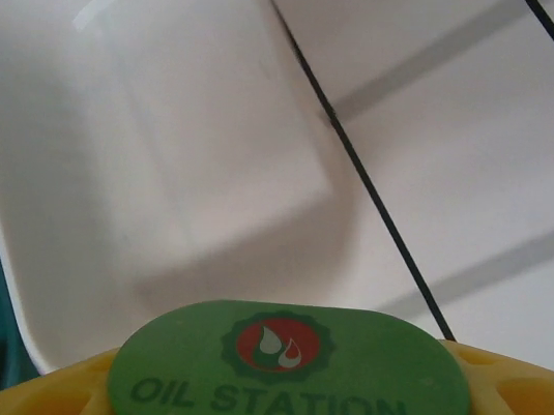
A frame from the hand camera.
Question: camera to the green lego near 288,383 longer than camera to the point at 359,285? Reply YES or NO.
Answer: NO

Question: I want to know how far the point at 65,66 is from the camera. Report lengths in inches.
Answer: 10.4

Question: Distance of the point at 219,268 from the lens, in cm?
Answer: 22.1

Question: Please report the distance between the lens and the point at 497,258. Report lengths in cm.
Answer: 17.7

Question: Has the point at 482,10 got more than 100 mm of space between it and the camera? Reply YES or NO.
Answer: YES

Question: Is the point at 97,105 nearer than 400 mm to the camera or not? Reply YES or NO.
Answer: YES

